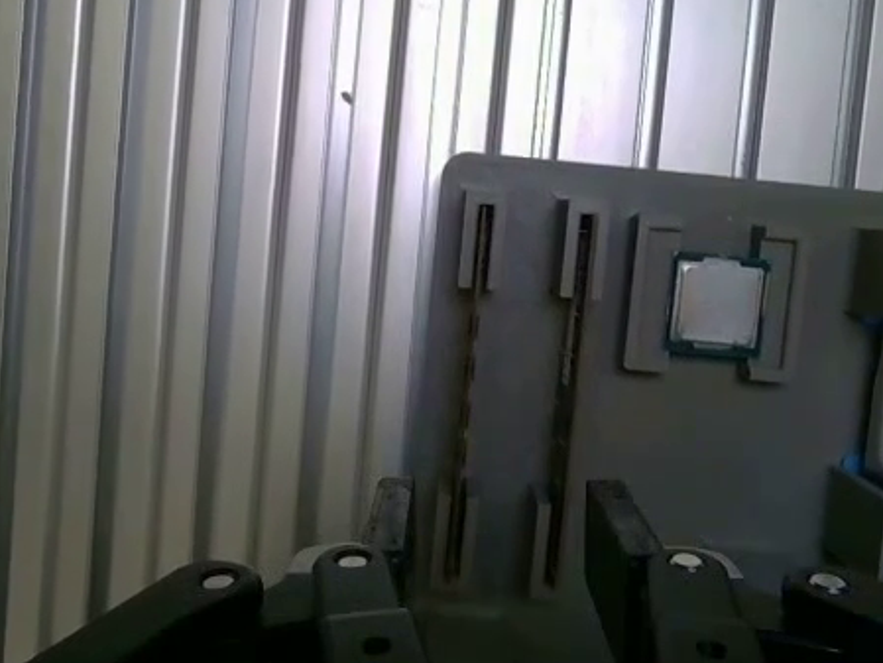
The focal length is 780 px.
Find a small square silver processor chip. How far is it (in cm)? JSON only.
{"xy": [716, 296], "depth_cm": 28.3}
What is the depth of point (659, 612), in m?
0.095
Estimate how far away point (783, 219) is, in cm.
29.2
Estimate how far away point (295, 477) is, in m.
0.302
